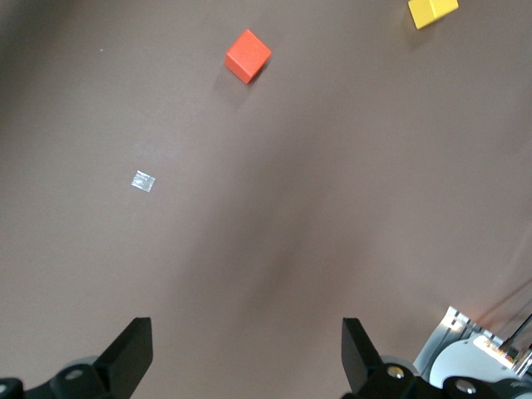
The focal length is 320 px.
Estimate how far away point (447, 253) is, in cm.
64.8
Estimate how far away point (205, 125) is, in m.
0.510
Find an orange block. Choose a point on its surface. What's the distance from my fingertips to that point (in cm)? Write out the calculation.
Where the fingertips would meet: pixel (248, 324), depth: about 16.4 cm
Orange block: pixel (248, 54), depth: about 46.3 cm
Forward = object depth - fingertip depth = 46.3 - 16.4 = 29.9 cm
Right of the fingertips: about -1.9 cm
Down from the fingertips: about -27.7 cm
Straight-line distance = sqrt(forward^2 + right^2 + down^2) = sqrt(29.9^2 + (-1.9)^2 + (-27.7)^2) = 40.8 cm
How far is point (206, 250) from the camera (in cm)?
53.4
